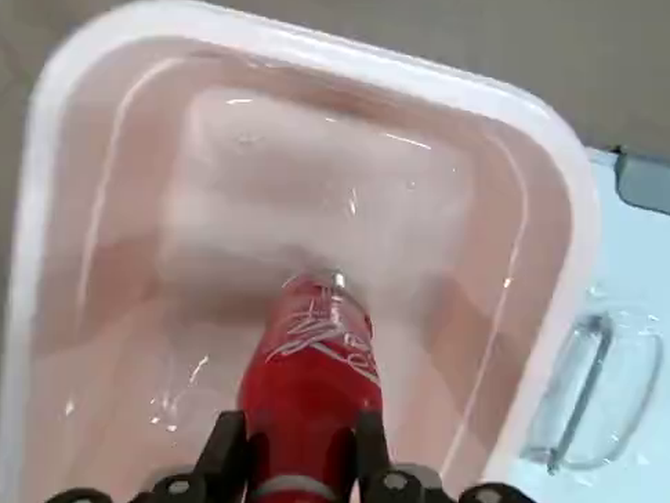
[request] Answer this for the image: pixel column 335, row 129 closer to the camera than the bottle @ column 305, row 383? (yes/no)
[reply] No
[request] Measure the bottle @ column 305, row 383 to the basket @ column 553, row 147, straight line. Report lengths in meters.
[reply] 0.131 m
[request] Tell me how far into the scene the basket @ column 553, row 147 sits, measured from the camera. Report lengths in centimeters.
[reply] 20.7 cm
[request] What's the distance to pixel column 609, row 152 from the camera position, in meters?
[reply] 0.341 m
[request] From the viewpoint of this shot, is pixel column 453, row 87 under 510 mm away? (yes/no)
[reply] Yes
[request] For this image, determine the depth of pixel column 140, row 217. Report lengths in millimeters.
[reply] 328 mm
